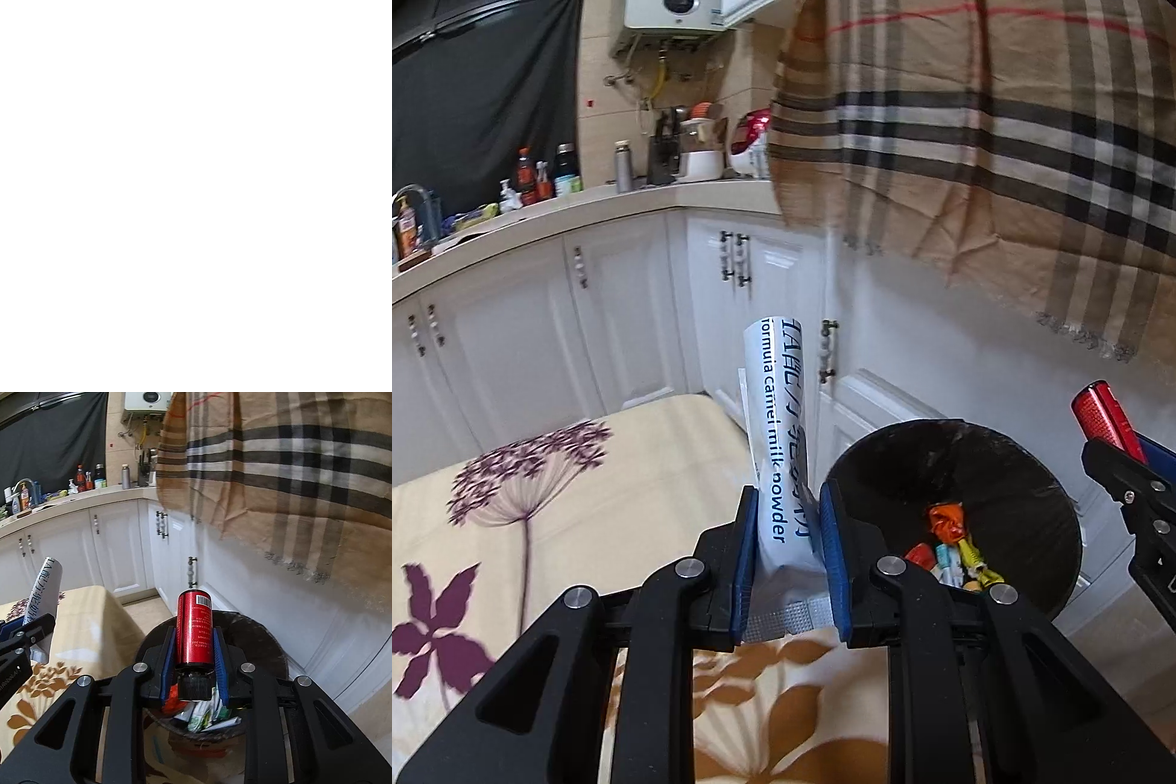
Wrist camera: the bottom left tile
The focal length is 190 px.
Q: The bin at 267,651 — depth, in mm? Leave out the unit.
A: 335
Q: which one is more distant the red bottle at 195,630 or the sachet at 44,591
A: sachet
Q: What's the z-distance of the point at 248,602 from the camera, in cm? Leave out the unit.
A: 42.9
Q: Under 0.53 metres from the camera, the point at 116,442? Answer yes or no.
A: no
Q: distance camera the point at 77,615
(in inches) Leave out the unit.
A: 10.9
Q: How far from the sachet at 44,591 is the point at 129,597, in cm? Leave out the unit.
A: 120.1
